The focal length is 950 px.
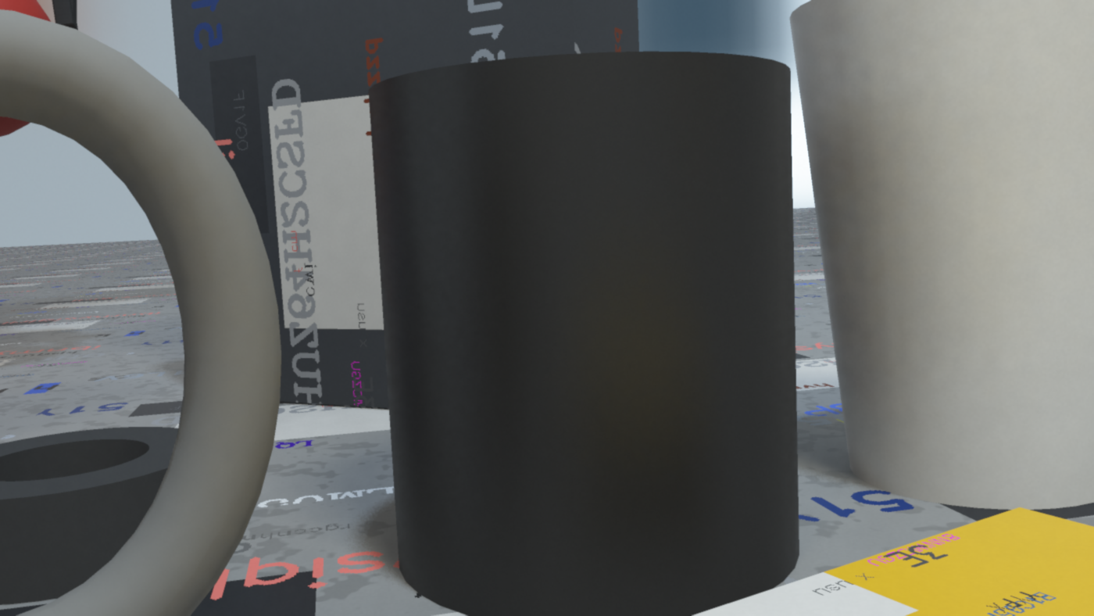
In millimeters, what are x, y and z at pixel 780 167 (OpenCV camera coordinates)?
(39, -23, 156)

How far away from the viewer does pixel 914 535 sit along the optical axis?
0.181 metres

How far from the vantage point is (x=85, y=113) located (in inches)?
3.50

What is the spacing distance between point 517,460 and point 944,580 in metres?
0.064

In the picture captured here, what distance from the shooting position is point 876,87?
0.188 metres

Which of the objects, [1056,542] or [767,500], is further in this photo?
[767,500]

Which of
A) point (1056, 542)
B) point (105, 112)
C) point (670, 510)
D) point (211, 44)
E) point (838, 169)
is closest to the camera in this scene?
point (105, 112)

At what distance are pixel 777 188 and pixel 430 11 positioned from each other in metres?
0.172

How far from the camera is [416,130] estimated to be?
0.149 metres

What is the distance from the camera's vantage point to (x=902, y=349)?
0.645 feet

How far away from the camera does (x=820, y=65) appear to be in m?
0.201

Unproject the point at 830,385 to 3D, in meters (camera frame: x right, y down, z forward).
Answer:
(0.098, 0.027, 0.327)

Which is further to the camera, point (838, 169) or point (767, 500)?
point (838, 169)

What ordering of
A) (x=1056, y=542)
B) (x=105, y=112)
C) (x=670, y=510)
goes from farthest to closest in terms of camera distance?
(x=670, y=510) → (x=1056, y=542) → (x=105, y=112)

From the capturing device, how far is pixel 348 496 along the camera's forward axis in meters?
0.223

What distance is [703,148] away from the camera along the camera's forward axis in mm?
143

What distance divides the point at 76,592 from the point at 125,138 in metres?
0.045

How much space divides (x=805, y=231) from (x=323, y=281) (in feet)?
4.963

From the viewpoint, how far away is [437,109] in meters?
0.145

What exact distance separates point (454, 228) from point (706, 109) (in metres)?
0.042

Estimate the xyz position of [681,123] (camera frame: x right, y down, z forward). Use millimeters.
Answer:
(20, -27, 141)

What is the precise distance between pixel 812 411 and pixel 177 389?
0.244 metres
